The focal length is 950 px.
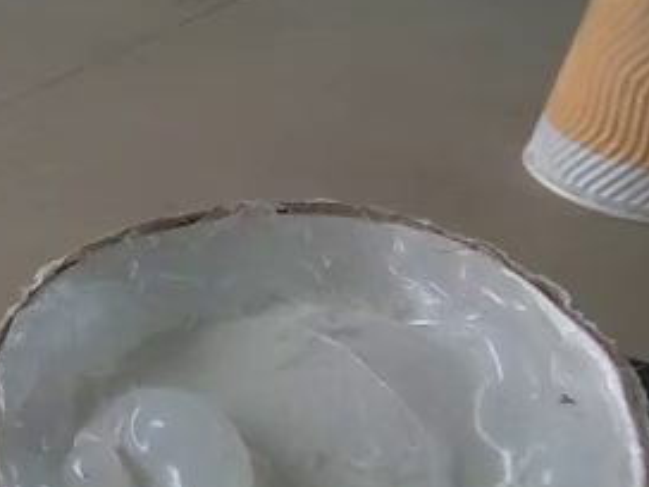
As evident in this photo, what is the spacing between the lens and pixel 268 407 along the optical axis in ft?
0.246

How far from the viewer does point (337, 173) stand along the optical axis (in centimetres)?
31.8

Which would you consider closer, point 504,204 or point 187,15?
point 504,204

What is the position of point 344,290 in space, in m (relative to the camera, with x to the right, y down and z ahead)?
(0.002, 0.004, 0.086)

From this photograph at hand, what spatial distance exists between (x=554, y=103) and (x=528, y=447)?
26.1 centimetres

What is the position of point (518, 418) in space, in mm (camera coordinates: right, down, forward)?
(15, 14, 74)

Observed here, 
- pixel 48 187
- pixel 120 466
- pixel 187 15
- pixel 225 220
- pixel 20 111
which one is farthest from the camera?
pixel 187 15

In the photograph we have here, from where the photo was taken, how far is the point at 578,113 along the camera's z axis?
0.308m

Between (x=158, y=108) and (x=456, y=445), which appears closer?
(x=456, y=445)

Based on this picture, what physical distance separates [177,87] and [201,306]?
297mm

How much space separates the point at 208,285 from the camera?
85 millimetres

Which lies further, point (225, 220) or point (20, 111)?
point (20, 111)

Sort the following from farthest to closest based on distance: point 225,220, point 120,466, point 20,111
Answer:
point 20,111
point 225,220
point 120,466

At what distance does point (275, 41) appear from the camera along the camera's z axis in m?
0.430

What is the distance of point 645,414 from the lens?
7.3cm

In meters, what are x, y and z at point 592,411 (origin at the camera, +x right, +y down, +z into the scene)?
(0.020, 0.013, 0.073)

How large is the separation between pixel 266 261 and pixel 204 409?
18 millimetres

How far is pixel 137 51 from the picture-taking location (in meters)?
0.400

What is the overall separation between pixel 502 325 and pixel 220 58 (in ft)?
1.101

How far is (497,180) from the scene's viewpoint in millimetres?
326

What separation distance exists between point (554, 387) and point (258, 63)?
13.43 inches

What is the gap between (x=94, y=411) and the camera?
0.071m

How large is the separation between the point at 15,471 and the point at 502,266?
46 millimetres
